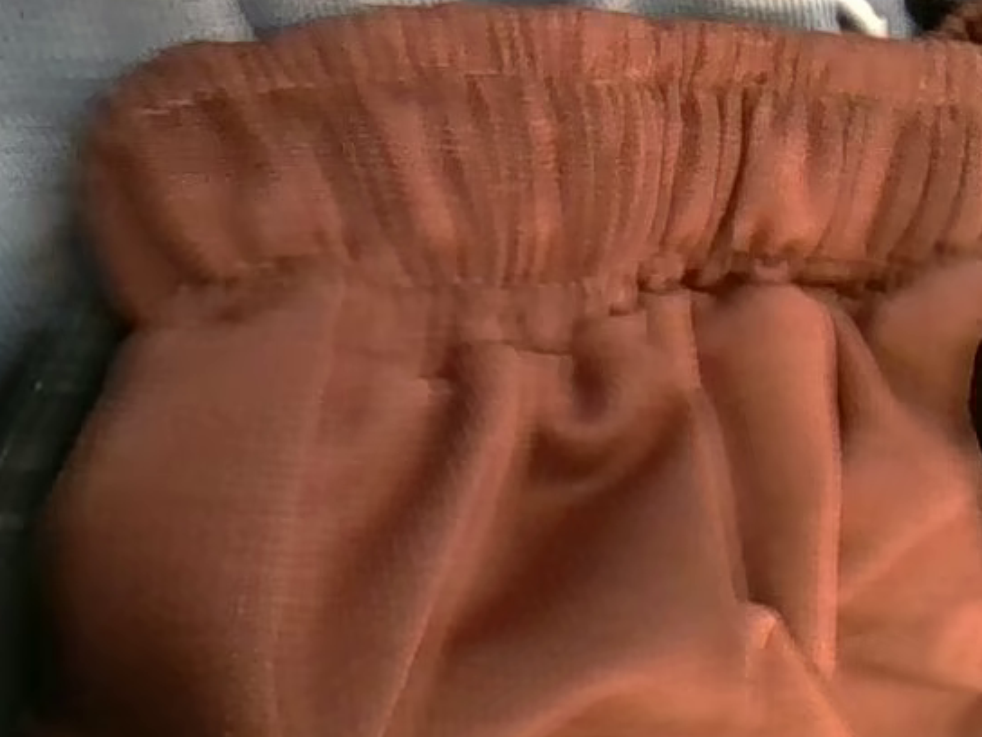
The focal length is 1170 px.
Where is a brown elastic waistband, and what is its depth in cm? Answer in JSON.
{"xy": [567, 145], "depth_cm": 12.9}
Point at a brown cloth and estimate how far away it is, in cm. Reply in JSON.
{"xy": [531, 649], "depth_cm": 12.3}
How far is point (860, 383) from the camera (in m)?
0.160
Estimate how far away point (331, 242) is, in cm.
12.3
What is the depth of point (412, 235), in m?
0.125
